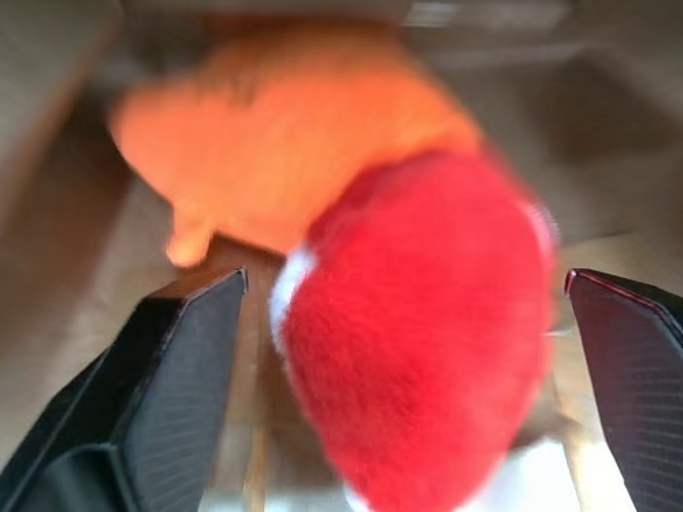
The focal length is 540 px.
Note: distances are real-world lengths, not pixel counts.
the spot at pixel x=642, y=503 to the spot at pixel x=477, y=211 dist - 2.3 inches.
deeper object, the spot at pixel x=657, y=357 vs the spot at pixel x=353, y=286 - The spot at pixel x=353, y=286.
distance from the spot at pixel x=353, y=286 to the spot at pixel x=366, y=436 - 1.0 inches.
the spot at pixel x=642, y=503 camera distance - 3.0 inches.
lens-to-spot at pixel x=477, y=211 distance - 4.2 inches.
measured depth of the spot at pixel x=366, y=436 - 3.7 inches.
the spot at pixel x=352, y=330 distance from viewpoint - 3.8 inches.
